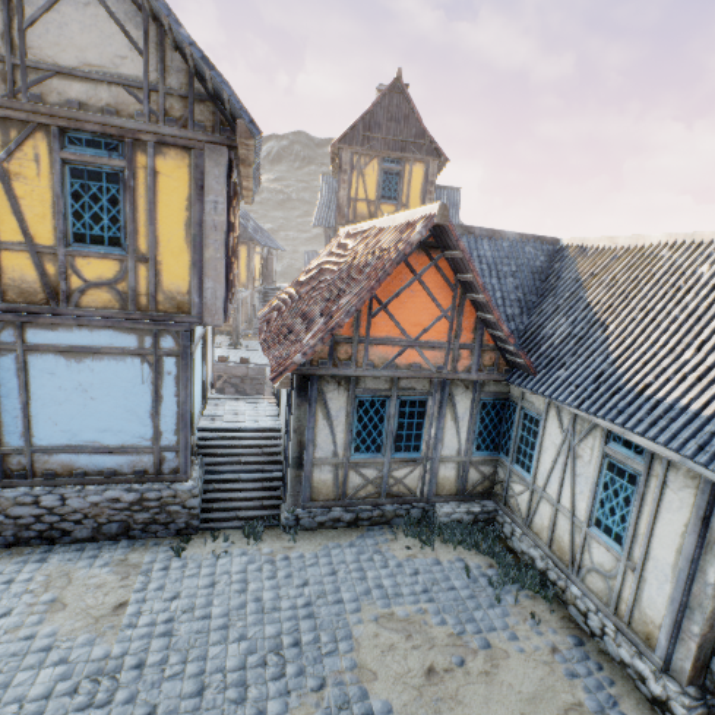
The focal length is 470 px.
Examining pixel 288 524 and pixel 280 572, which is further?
pixel 288 524

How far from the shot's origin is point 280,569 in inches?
322

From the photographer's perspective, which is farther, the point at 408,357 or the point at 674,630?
the point at 408,357

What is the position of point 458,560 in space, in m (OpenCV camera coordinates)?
(1.96, 3.91, 8.70)

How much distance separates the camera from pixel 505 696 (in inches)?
230

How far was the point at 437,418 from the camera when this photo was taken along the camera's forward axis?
31.7 feet

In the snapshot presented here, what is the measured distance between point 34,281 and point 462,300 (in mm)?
7173

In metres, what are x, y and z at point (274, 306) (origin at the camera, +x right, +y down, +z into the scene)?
(-2.44, -1.51, 14.36)

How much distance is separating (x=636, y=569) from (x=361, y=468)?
16.9 ft

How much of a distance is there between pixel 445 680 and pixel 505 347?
5524 mm

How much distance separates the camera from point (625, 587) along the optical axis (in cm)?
655

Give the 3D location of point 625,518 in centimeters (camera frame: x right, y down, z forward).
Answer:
(402, 241, 662)

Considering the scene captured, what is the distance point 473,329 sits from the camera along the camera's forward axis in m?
8.90

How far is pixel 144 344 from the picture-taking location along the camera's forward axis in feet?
27.7

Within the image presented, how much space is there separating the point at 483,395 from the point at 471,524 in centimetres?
279

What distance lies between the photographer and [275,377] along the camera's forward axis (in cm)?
760

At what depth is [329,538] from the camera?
918cm

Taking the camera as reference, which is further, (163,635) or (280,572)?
(280,572)

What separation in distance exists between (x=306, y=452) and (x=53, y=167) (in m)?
6.20

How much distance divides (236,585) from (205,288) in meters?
5.06

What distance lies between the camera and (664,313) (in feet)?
23.6

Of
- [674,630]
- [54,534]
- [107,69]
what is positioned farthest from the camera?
[54,534]

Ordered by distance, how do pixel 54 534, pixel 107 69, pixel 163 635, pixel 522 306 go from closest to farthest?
pixel 163 635 < pixel 107 69 < pixel 54 534 < pixel 522 306
